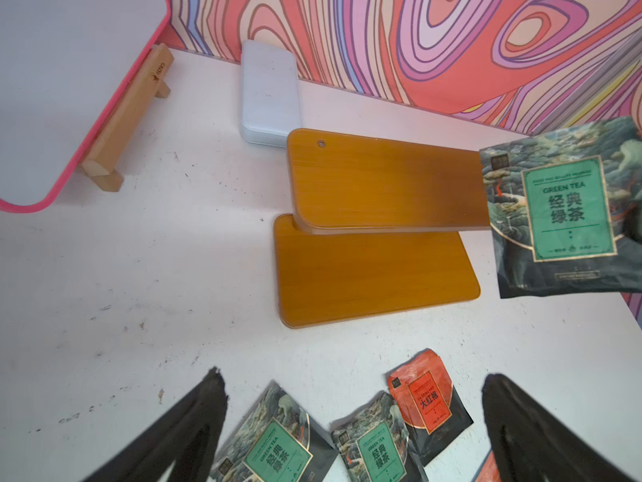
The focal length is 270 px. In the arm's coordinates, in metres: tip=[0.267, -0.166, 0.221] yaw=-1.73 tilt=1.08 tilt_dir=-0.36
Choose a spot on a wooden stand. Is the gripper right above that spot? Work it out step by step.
Wooden stand: at (147, 86)
Going straight down, the gripper lands at: (279, 410)
Gap right in the picture ≈ -0.201 m
Gap up in the picture ≈ 0.298 m
Picture right, in the arm's axes = (cos(yaw), sin(yaw)) = (cos(-1.73), sin(-1.73)) = (-0.159, -0.987)
Picture up, in the arm's axes = (-sin(yaw), cos(yaw)) = (0.987, -0.159)
Move = gap right · picture right + gap up · picture up = -0.201 · (-0.159, -0.987) + 0.298 · (0.987, -0.159) = (0.326, 0.151) m
New position = tip + move = (0.267, -0.166) + (0.326, 0.151) = (0.593, -0.015) m
Distance to move = √(0.326² + 0.151²) = 0.359 m
Lined up (within 0.02 m)? 0.359 ≥ 0.02, so no
